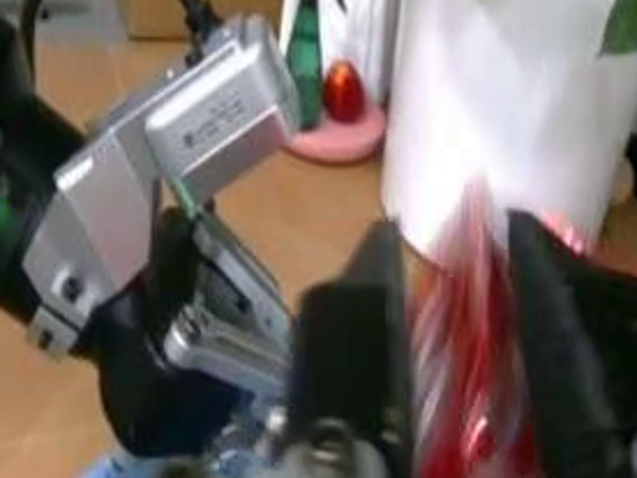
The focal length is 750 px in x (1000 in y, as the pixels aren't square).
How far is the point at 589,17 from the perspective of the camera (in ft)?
2.95

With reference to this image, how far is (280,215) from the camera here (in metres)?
1.15

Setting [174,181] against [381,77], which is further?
[381,77]

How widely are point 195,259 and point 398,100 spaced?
2.931 feet

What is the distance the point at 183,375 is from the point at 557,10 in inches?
30.87

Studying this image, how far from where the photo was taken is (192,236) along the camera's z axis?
0.26 metres

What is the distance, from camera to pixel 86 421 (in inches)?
32.10

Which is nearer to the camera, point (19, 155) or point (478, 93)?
point (19, 155)

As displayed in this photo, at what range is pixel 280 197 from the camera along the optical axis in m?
1.18

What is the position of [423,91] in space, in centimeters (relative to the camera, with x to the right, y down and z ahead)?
(14.9, -15.5, 104.4)

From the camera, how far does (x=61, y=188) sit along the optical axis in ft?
0.74

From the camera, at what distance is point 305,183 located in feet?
4.01

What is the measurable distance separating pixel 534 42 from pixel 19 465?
27.20 inches

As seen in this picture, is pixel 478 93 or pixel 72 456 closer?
pixel 72 456

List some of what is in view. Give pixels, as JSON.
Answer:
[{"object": "red can", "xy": [476, 446]}]

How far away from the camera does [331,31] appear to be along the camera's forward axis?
131.5 cm

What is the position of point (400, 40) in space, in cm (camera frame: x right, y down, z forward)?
(12.4, -22.1, 110.9)
